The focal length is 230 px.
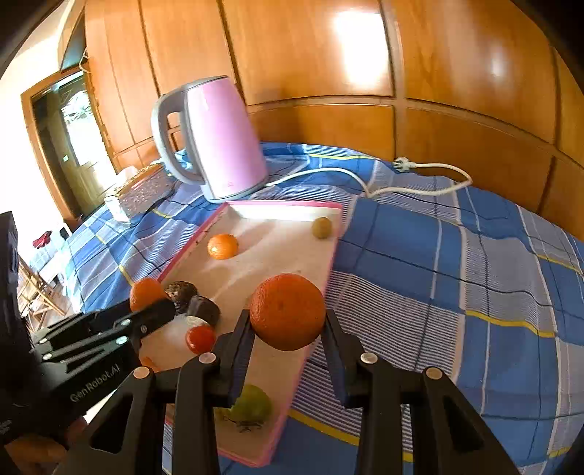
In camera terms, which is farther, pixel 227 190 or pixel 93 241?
pixel 93 241

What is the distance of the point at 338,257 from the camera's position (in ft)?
0.864

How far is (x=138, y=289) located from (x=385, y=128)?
487 millimetres

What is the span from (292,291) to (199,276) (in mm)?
203

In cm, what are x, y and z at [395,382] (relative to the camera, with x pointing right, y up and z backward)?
(3.7, -4.3, -6.0)

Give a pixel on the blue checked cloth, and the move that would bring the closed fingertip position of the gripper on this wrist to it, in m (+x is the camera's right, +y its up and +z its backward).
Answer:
[456, 277], offset (0.202, 0.010, -0.082)

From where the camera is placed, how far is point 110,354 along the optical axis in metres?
0.074

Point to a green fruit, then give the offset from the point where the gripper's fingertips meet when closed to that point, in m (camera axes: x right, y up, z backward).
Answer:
(253, 403), offset (-0.024, -0.066, -0.001)

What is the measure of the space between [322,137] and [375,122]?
0.131 m

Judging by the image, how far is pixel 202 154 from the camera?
0.349 m

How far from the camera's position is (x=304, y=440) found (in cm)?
12.6

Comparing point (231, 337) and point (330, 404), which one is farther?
point (330, 404)

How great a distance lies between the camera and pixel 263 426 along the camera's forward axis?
13.5 centimetres

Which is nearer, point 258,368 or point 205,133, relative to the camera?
point 258,368

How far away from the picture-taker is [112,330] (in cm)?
9.8

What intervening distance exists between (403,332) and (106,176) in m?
3.867

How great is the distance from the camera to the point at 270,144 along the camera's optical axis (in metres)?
0.515

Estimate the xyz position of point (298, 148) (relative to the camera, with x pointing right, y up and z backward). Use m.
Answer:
(0.029, 0.248, -0.479)

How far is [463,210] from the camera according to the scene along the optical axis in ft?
0.937
